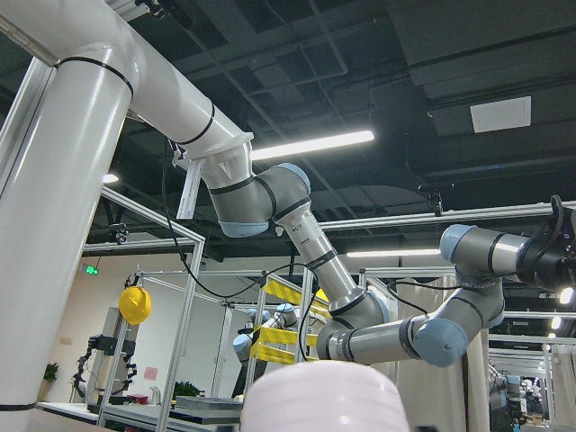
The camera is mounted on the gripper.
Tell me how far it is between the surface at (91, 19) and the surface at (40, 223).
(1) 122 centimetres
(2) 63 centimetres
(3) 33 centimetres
(3)
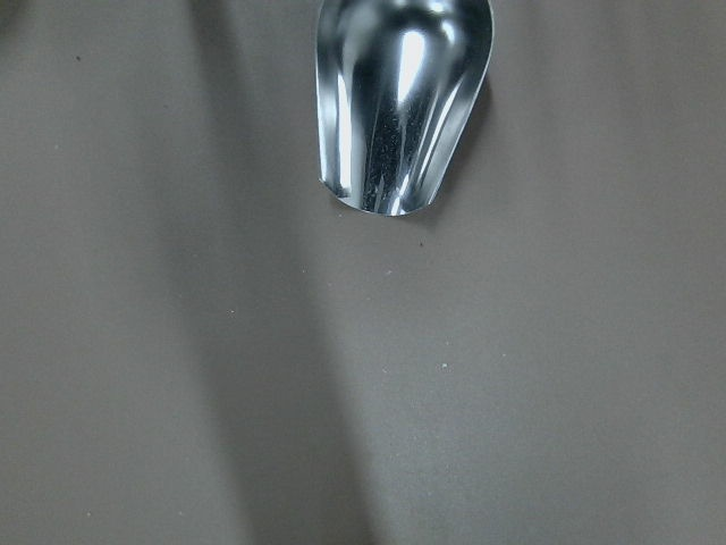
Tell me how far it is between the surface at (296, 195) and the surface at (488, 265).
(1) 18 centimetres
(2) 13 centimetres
(2)
